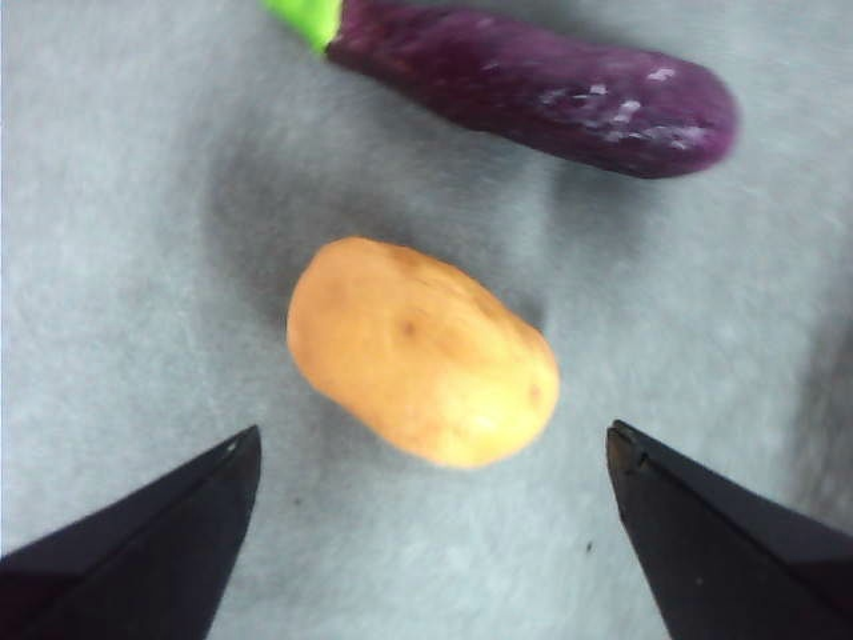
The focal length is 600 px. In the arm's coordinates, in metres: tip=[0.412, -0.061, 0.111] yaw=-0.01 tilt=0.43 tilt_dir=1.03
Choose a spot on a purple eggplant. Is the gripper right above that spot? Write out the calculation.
Purple eggplant: pixel (644, 114)
Going straight down, the gripper lands at: (400, 413)
Error right in the picture ≈ 0.089 m
Error up in the picture ≈ 0.100 m
Picture right, in the arm's axes = (cos(yaw), sin(yaw)) = (cos(-0.01), sin(-0.01)) = (1.000, -0.010)
Picture up, in the arm's axes = (-sin(yaw), cos(yaw)) = (0.010, 1.000)
Move = error right × picture right + error up × picture up = 0.089 × (1.000, -0.010) + 0.100 × (0.010, 1.000) = (0.090, 0.099) m
Target = tip + move = (0.412, -0.061) + (0.090, 0.099) = (0.502, 0.038) m
Distance to move = √(0.090² + 0.099²) = 0.134 m
Lined up (within 0.02 m)? 0.134 ≥ 0.02, so no
